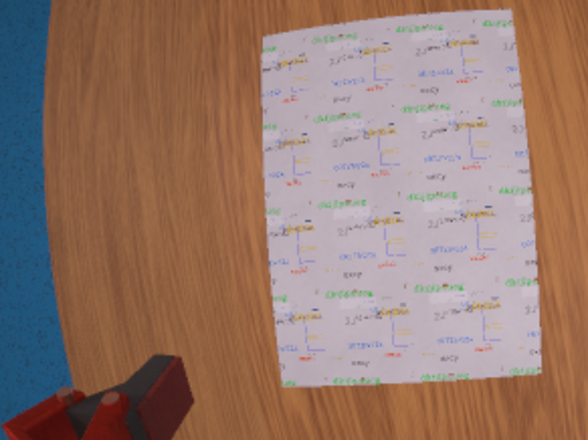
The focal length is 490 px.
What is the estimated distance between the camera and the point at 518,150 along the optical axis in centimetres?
34.2

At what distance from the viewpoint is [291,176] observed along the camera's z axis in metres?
0.396

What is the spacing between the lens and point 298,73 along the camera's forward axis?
0.401m

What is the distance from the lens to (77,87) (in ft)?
1.575

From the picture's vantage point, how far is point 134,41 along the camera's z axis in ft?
1.509

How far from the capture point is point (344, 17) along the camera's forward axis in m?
0.392

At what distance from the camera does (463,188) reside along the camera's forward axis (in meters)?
0.353

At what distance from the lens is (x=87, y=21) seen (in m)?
0.485

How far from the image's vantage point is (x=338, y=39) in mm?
392
